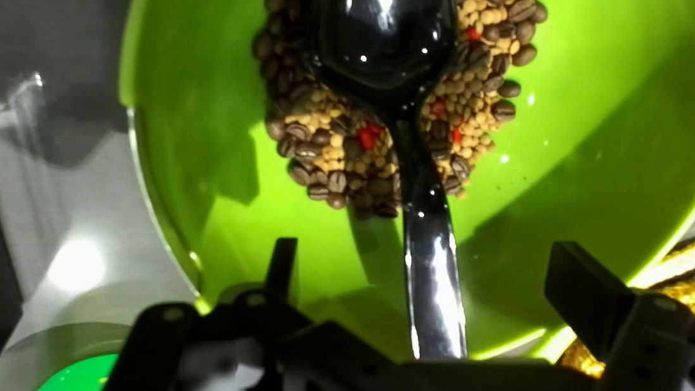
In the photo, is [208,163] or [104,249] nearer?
[208,163]

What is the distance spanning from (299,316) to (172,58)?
0.083 metres

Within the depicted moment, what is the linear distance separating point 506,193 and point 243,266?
0.124 meters

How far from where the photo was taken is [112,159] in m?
0.205

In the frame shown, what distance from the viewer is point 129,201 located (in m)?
0.215

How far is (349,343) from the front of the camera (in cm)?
9.0

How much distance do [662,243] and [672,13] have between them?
7.7 centimetres

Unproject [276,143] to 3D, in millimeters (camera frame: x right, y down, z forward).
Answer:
(-31, -23, 204)

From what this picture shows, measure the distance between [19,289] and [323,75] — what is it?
18.4cm

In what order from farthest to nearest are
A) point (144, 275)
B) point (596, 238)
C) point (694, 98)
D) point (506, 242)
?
point (144, 275), point (506, 242), point (596, 238), point (694, 98)

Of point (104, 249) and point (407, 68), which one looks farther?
point (104, 249)

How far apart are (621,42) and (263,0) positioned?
0.132 m

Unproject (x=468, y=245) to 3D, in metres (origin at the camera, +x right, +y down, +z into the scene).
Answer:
(0.057, 0.023, 0.218)

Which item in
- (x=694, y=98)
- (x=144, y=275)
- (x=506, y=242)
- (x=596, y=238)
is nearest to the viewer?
(x=694, y=98)

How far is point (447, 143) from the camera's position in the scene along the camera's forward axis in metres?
0.213

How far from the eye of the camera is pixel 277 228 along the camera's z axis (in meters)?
0.203

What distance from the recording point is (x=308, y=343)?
3.54 inches

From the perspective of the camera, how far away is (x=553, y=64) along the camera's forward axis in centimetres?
19.7

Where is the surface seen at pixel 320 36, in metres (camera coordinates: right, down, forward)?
(-0.009, -0.055, 0.162)

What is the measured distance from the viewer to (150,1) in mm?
108

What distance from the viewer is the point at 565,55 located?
192 mm

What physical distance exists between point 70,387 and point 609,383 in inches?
9.21

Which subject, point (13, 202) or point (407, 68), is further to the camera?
point (13, 202)
